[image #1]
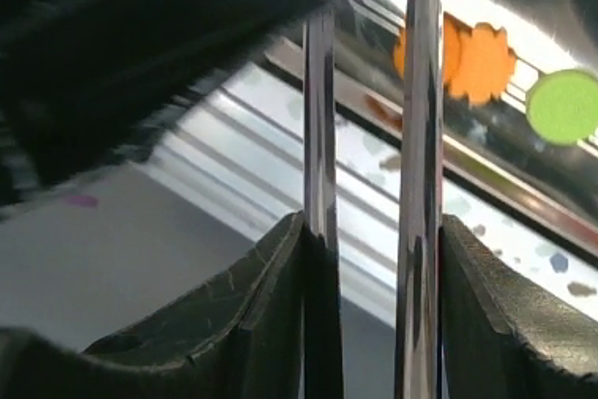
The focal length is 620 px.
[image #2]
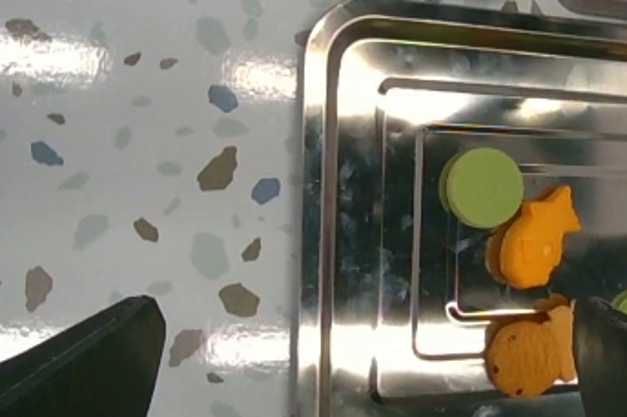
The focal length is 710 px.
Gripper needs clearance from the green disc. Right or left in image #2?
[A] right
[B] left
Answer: B
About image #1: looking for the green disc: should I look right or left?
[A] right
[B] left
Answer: A
